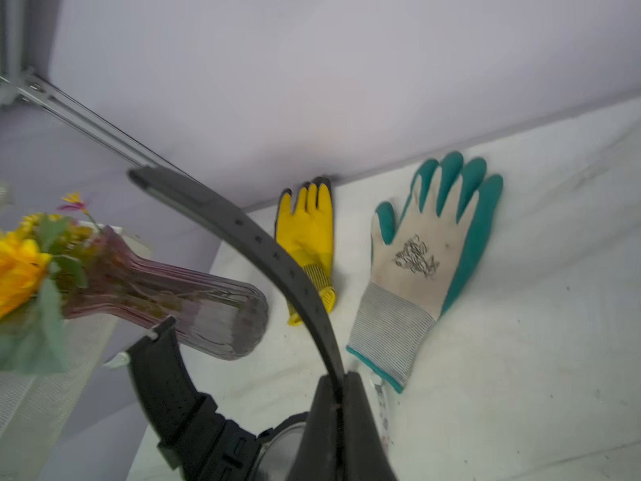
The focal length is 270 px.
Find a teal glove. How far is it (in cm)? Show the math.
Location: (426, 253)
Edges: (355, 355), (473, 159)
Apparent size = √((473 − 355)² + (355 − 159)²) = 229 px
Actual size ≈ 21.4 cm
Depth = focal length × actual size ÷ apparent size = 270 × 21.4 ÷ 229 = 25.2 cm
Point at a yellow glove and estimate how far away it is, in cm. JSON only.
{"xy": [305, 227], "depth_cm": 39.3}
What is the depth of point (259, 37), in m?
0.289
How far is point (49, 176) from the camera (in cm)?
44.3
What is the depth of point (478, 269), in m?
0.243
